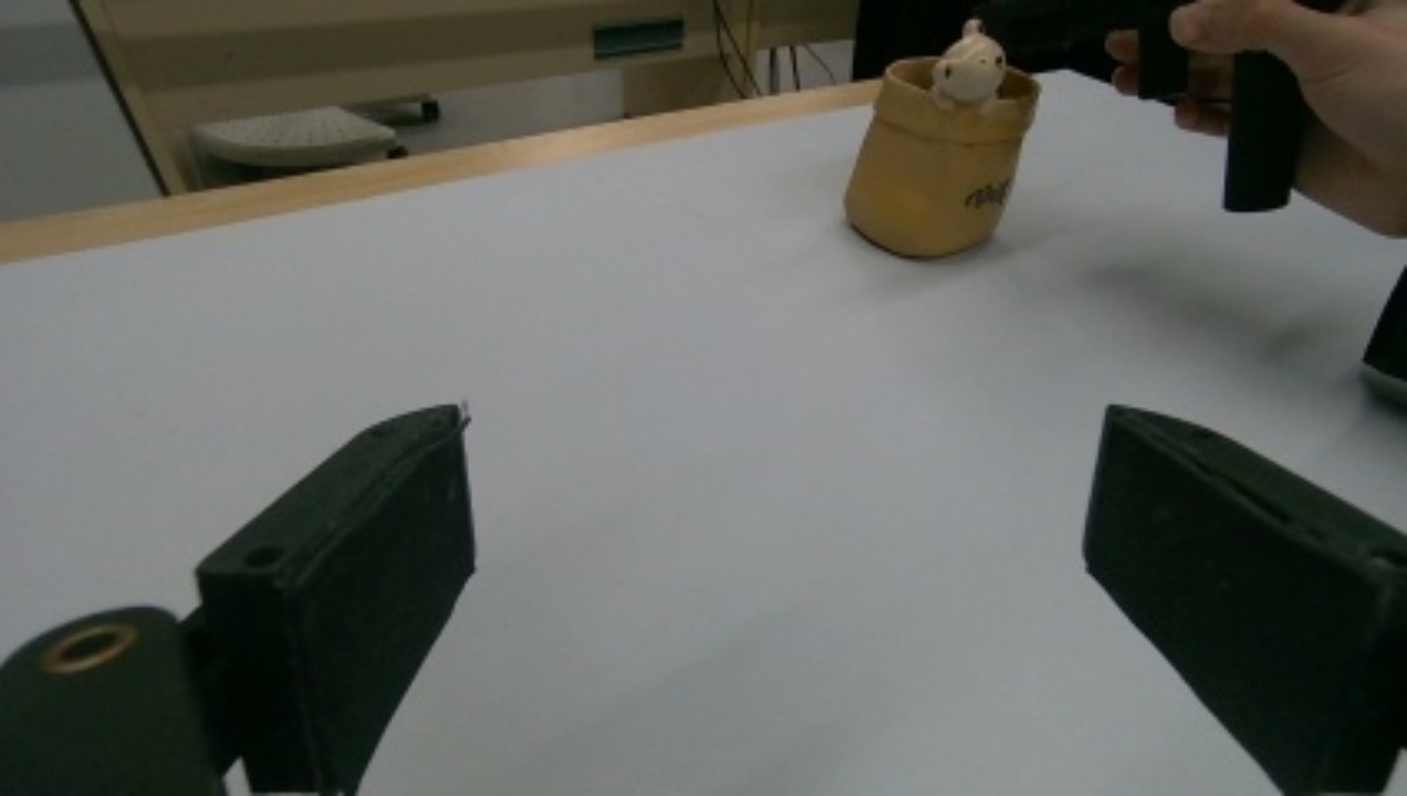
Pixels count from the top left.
To grasp the bear, the gripper must open about 2.8 cm.
As the crow flies, the holder at (937, 170) to the bear at (970, 61) is 5.0 cm.
The bear sits 29.6 cm from the camera.
